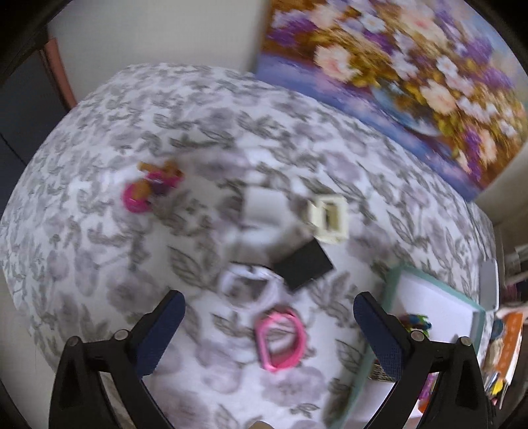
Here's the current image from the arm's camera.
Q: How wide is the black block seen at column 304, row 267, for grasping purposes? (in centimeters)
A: 3.4 centimeters or so.
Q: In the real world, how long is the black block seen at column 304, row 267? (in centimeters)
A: It's 4.9 centimeters long.
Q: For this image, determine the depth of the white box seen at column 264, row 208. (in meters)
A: Estimated at 0.210 meters.
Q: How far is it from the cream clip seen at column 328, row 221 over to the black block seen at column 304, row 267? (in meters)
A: Just about 0.063 meters.
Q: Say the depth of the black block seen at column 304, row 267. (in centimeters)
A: Its depth is about 19.2 centimeters.
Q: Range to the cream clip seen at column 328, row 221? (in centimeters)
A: Around 21.9 centimeters.
